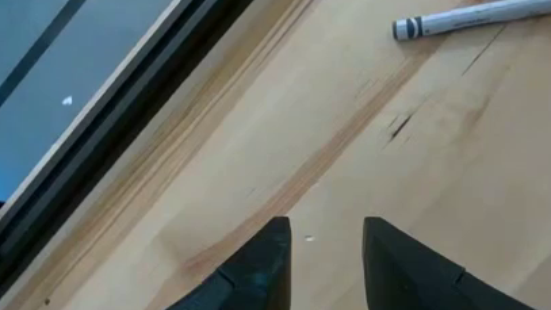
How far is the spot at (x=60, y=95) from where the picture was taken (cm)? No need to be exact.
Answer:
158
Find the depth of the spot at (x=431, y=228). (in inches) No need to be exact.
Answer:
7
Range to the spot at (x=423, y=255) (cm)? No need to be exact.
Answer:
8
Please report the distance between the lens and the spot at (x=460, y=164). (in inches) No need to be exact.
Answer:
7
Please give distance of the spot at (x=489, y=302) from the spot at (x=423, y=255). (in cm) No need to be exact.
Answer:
2
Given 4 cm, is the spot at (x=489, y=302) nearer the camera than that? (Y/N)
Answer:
N
